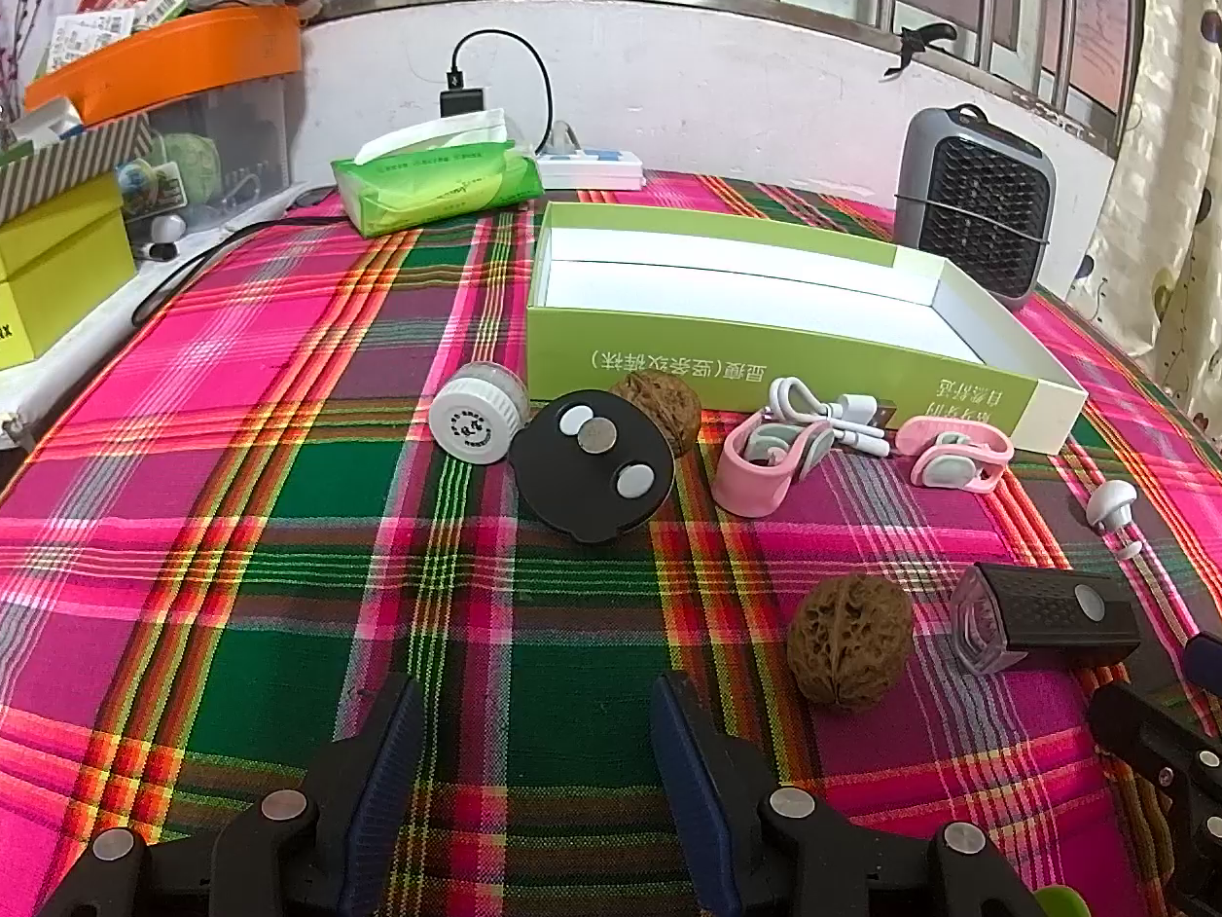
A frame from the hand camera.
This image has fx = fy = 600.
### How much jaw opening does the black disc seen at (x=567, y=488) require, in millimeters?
Best guess: 41 mm.

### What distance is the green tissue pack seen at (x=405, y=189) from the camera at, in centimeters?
The depth is 34.5 cm.

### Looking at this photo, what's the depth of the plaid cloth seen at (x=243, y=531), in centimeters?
It's roughly 16.4 cm from the lens.

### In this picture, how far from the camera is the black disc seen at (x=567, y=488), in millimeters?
Around 159 mm.

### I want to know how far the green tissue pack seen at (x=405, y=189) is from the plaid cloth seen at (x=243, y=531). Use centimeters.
Looks like 29.3 cm.

